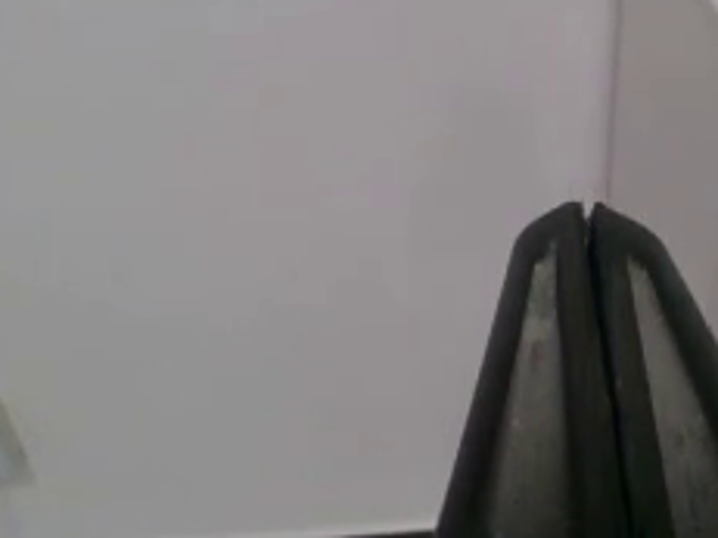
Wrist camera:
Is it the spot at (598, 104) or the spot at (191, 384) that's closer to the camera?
The spot at (598, 104).
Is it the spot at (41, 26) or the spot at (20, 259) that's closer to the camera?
The spot at (41, 26).
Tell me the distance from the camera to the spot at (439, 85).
Approximately 0.737 m.
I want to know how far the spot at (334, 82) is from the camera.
Approximately 0.739 m.
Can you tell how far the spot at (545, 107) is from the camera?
Approximately 0.745 m.
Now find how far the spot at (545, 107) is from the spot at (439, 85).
Approximately 0.080 m.
